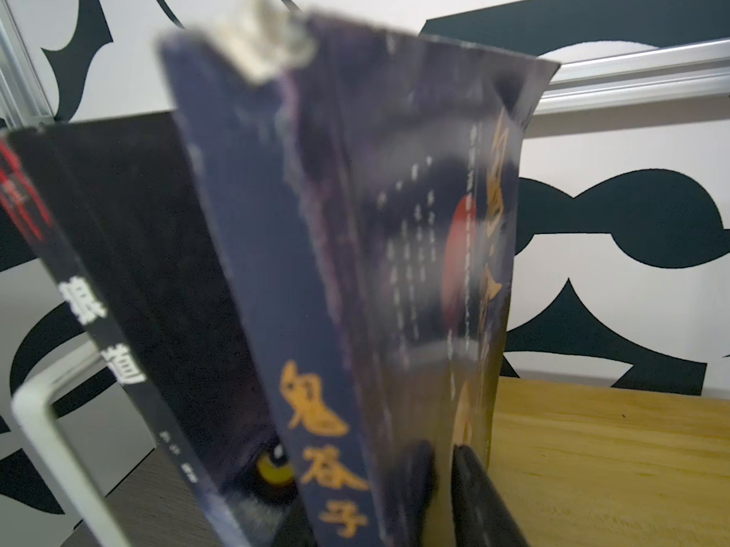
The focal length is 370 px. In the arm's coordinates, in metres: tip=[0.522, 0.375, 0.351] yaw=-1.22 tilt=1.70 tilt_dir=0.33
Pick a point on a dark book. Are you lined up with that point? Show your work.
Dark book: at (93, 185)
Going straight down, the gripper lands: below the picture
Offset right in the picture ~ -0.064 m
Offset up in the picture ~ 0.018 m
Picture right, in the arm's axes = (cos(yaw), sin(yaw)) = (cos(-1.22), sin(-1.22)) = (0.344, -0.939)
Picture up, in the arm's axes = (-sin(yaw), cos(yaw)) = (0.939, 0.344)
Move = offset right * picture right + offset up * picture up = -0.064 * (0.344, -0.939) + 0.018 * (0.939, 0.344) = (-0.005, 0.066) m
Target = tip + move = (0.522, 0.375) + (-0.005, 0.066) = (0.517, 0.441) m
Distance to move = sqrt((-0.005)**2 + 0.066**2) = 0.066 m
Lined up (within 0.02 m)? 0.066 >= 0.02, so no
